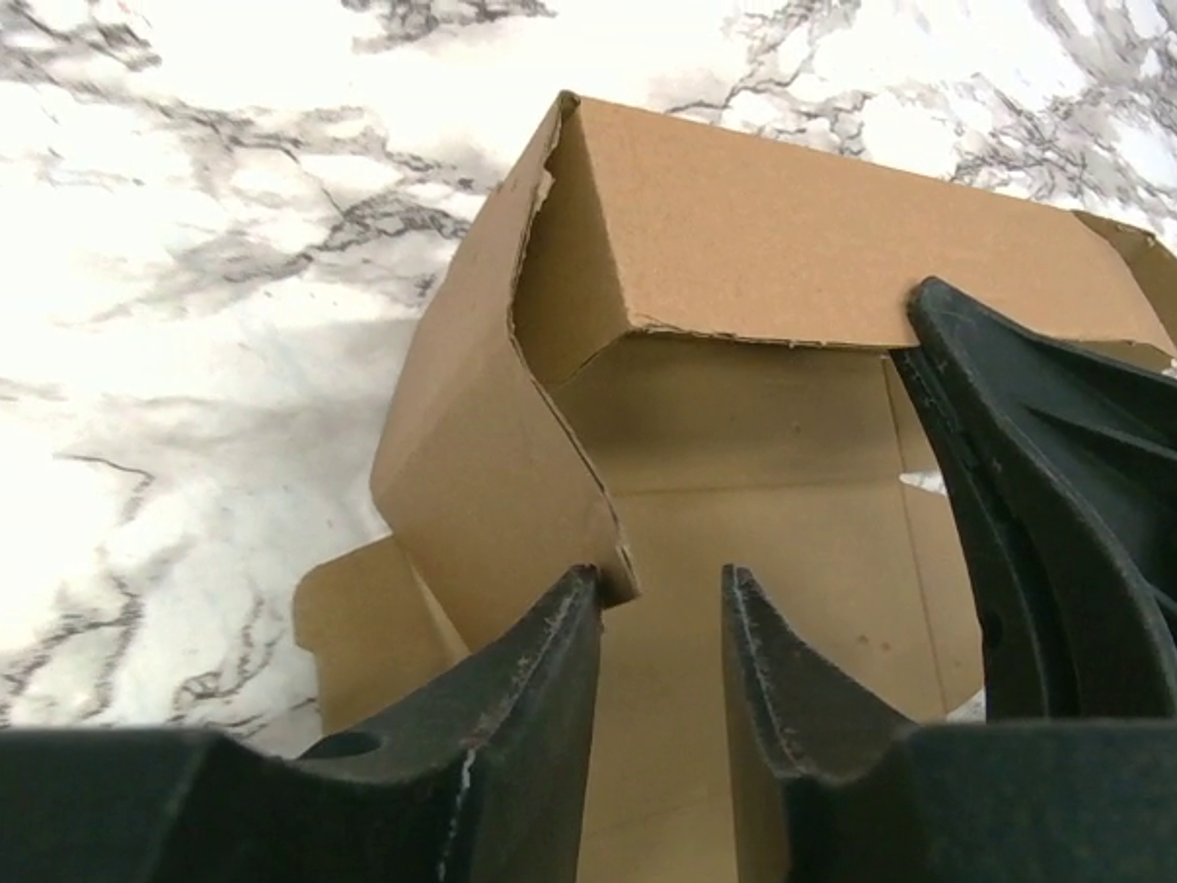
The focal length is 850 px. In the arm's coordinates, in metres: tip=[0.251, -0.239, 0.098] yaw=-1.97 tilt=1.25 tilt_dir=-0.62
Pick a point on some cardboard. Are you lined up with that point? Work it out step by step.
Cardboard: pixel (653, 427)
Spot straight below the gripper: (484, 637)
Gap right in the picture: about 0.048 m
Gap up in the picture: about 0.066 m
Picture right, in the arm's axes = (cos(yaw), sin(yaw)) = (cos(-1.97), sin(-1.97)) = (-0.389, -0.921)
Picture up, in the arm's axes = (-sin(yaw), cos(yaw)) = (0.921, -0.389)
Move = gap right * picture right + gap up * picture up = 0.048 * (-0.389, -0.921) + 0.066 * (0.921, -0.389) = (0.042, -0.070) m
New position = tip + move = (0.251, -0.239) + (0.042, -0.070) = (0.293, -0.309) m
Length of the move = sqrt(0.042^2 + (-0.070)^2) = 0.082 m
Lined up (within 0.02 m)? 0.082 >= 0.02, so no
